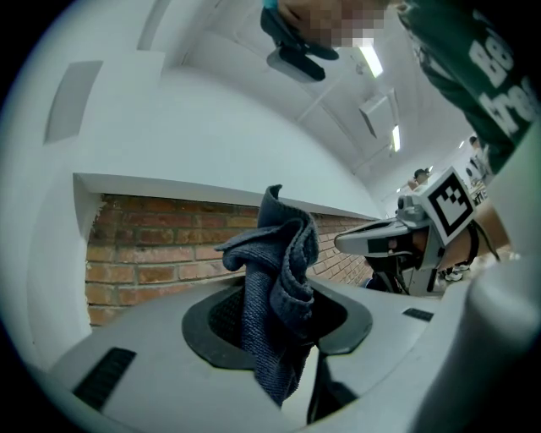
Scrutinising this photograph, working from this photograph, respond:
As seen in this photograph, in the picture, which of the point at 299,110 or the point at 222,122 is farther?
the point at 299,110

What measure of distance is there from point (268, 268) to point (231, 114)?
2.711 ft

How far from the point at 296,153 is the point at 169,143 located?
780mm

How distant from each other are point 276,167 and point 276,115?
918 millimetres

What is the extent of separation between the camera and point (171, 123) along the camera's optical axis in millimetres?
326

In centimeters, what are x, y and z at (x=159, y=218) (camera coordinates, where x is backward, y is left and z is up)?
(-33.4, 37.1, -0.9)

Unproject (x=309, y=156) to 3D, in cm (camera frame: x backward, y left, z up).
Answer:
(-103.6, -31.4, 52.4)

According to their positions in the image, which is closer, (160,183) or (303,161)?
(160,183)

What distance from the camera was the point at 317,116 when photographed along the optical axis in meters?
1.539

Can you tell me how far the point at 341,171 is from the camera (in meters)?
1.674

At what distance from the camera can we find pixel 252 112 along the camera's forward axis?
2.567 ft

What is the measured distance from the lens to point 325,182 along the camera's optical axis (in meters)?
0.953

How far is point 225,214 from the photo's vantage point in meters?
0.495

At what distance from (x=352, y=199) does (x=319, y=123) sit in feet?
4.221

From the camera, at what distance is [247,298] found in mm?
83

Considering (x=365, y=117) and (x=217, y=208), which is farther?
(x=365, y=117)

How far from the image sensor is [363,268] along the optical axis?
1080mm
